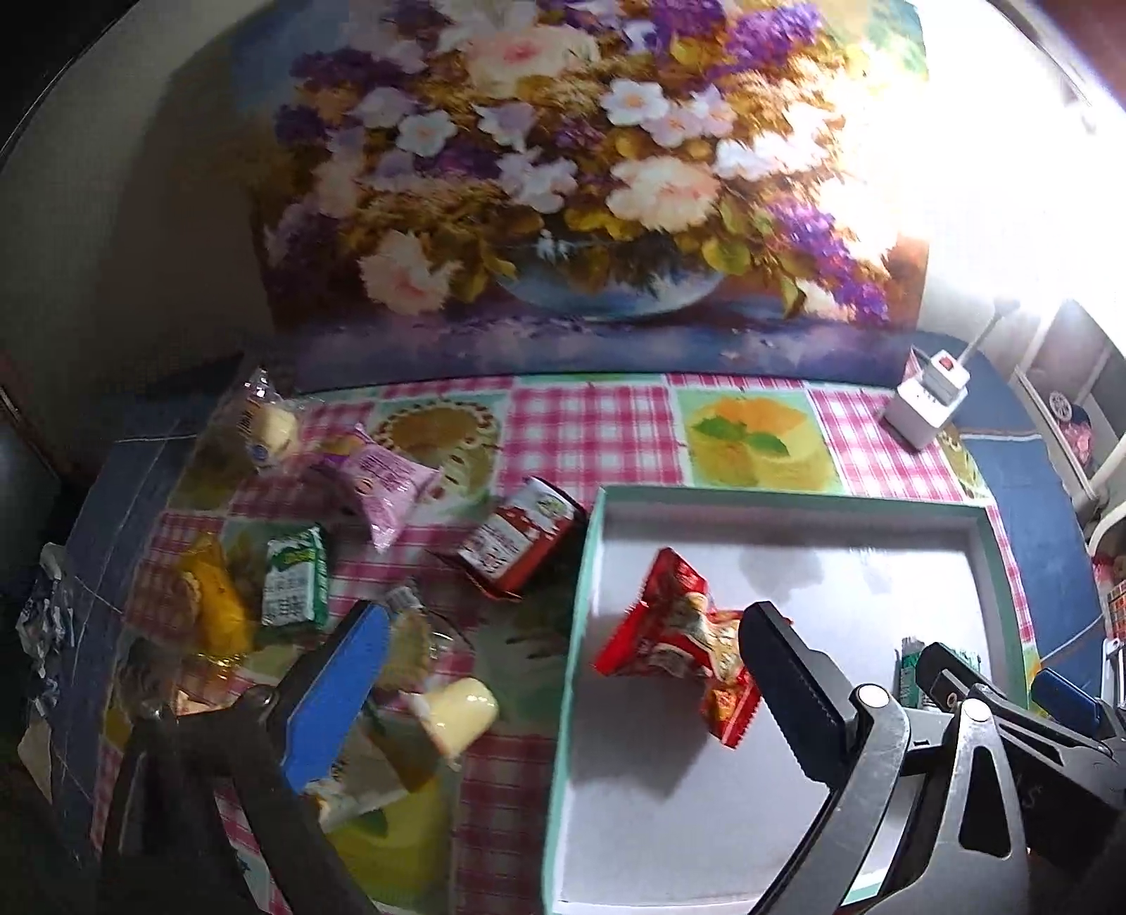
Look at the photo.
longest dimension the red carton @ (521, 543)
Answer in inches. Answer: Approximately 2.7 inches.
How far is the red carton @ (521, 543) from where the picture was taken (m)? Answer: Approximately 0.231 metres.
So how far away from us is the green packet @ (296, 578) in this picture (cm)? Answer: Approximately 22.8 centimetres.
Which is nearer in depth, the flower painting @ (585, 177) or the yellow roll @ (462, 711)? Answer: The yellow roll.
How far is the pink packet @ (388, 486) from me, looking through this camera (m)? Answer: Approximately 0.253 metres.
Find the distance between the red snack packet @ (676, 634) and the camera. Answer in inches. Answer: Approximately 6.8 inches.
